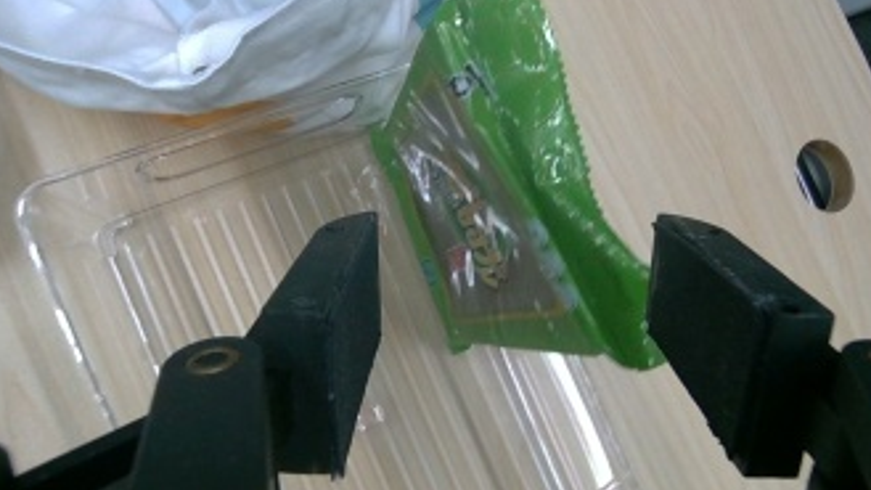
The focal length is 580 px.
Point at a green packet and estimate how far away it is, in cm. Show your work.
Location: (538, 279)
Edges: (434, 19), (567, 351)
Apparent size = √((567 - 434)² + (351 - 19)²) = 358 px
True size ≈ 10.6 cm
Depth = focal length × true size / apparent size = 580 × 10.6 / 358 = 17.2 cm
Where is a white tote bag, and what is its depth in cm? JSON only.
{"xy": [152, 6], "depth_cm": 25.3}
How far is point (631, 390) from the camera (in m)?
0.313
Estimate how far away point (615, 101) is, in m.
0.339
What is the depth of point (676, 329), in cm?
9.2
